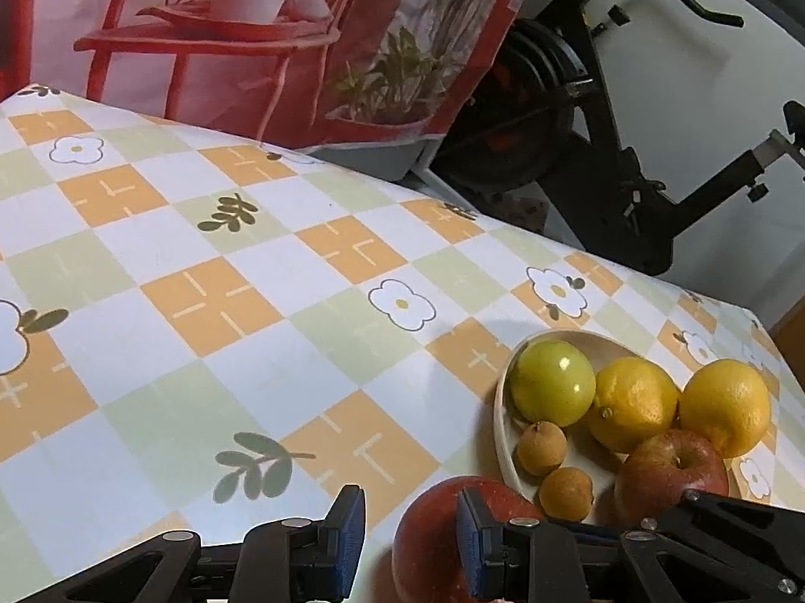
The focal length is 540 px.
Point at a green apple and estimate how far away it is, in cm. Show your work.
Pixel: (552, 378)
Edges: (510, 375), (595, 390)
Apparent span = sqrt((595 - 510)^2 + (390 - 375)^2) = 86 px
True span ≈ 4.6 cm
Distance from the camera = focal length * true span / apparent span = 540 * 4.6 / 86 = 28.9 cm
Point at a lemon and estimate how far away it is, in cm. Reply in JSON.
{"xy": [727, 407], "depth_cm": 25.3}
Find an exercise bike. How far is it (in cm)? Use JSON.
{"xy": [511, 138], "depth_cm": 128.7}
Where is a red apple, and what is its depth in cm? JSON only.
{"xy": [671, 462], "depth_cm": 24.2}
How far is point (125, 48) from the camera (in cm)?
52.6
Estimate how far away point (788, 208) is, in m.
1.162
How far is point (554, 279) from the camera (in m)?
0.429
